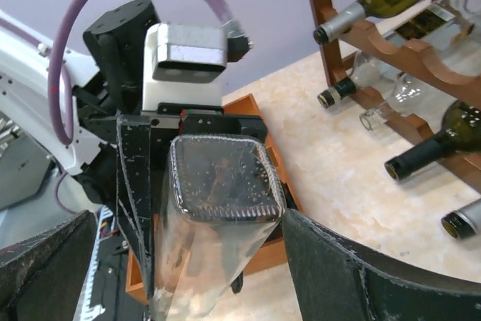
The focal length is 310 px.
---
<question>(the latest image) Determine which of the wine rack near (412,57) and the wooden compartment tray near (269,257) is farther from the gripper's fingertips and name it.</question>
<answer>the wine rack</answer>
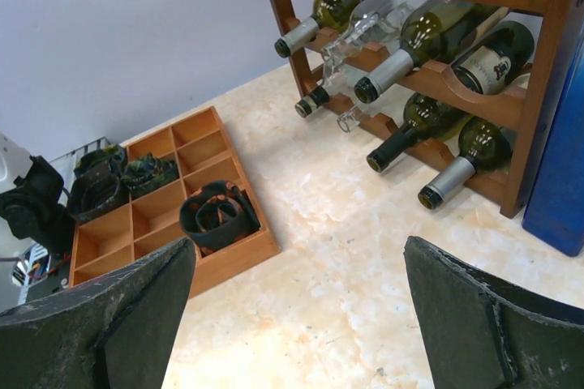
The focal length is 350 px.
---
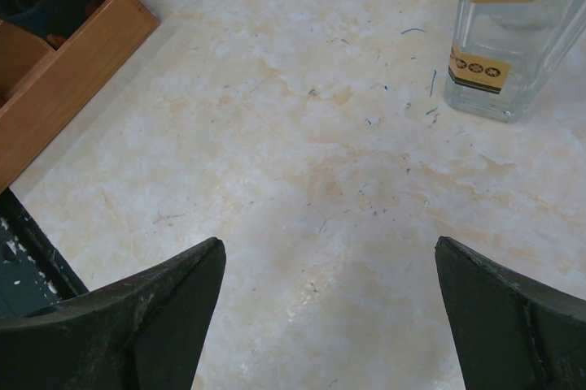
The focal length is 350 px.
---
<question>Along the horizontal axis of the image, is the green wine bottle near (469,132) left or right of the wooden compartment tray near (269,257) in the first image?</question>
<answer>right</answer>
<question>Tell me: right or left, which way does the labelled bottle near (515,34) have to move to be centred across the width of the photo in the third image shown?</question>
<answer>left</answer>
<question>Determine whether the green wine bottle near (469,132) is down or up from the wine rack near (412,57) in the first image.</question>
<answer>down</answer>
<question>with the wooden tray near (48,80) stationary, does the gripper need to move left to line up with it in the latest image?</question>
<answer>yes</answer>
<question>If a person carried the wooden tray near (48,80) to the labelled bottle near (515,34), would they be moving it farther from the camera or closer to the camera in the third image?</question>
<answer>closer</answer>
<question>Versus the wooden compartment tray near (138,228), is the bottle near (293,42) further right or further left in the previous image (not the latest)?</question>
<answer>right</answer>
